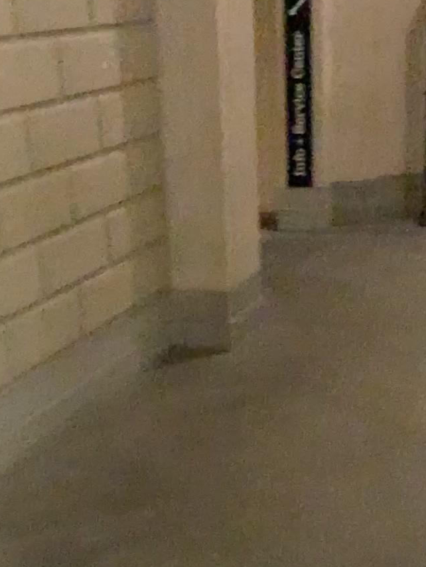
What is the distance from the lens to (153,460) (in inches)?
182

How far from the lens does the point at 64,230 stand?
16.5 ft

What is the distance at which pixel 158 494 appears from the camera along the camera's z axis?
4272 millimetres

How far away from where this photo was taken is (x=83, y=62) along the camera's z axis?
202 inches

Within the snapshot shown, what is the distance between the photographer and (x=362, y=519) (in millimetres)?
3989
